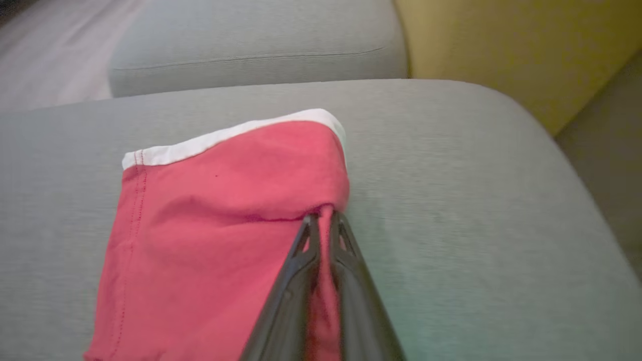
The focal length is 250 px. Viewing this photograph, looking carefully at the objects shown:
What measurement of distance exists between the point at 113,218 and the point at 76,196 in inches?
2.11

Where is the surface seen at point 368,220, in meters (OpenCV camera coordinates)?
(0.037, 0.016, 0.191)

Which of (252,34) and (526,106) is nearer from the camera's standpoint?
(526,106)

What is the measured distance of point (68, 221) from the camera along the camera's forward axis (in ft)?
0.653

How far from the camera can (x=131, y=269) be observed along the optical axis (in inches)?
6.20

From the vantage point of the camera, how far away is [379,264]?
0.173 metres

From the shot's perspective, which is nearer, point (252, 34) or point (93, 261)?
point (93, 261)

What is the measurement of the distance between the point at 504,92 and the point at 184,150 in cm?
43.6

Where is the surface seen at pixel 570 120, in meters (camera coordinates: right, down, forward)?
(0.430, -0.139, 0.407)

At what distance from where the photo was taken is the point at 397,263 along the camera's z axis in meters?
0.173

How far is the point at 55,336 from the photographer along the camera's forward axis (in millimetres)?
153

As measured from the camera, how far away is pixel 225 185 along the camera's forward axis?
159 millimetres

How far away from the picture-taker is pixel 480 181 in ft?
0.692

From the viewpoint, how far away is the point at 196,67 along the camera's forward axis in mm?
415

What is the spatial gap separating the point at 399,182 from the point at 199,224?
15.7cm

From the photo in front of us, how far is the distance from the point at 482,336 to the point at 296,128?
17.4 cm

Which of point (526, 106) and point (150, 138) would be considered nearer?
point (150, 138)

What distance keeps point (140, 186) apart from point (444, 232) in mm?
232

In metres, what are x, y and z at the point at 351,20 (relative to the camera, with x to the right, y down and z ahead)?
(0.055, -0.321, 0.435)

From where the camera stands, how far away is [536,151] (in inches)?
9.41

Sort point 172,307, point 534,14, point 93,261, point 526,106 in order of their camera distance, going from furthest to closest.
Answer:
point 526,106 → point 534,14 → point 93,261 → point 172,307

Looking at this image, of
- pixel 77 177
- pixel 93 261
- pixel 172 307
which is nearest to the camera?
pixel 172 307

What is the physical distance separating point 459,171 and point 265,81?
13.51 inches
